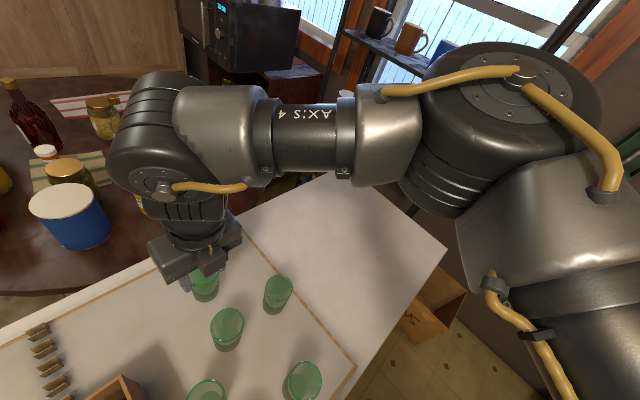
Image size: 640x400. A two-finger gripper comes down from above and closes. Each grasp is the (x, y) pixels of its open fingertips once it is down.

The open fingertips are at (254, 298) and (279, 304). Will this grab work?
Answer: No

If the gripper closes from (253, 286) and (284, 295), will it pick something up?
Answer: No

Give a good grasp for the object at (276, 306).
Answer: [[258, 294], [289, 313]]

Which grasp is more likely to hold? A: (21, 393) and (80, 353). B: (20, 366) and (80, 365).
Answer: A

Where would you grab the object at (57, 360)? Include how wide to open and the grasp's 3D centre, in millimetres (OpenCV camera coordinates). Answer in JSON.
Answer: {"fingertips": [[27, 392], [72, 344]], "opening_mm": 60, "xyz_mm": [-389, 242, 351]}

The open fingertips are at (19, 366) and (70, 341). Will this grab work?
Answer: Yes

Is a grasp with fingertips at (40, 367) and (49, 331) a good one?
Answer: No

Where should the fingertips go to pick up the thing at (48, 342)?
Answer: [[11, 364], [75, 335]]

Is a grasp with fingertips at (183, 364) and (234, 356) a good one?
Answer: No

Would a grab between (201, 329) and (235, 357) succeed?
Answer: Yes

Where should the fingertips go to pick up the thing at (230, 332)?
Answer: [[203, 335], [249, 326]]

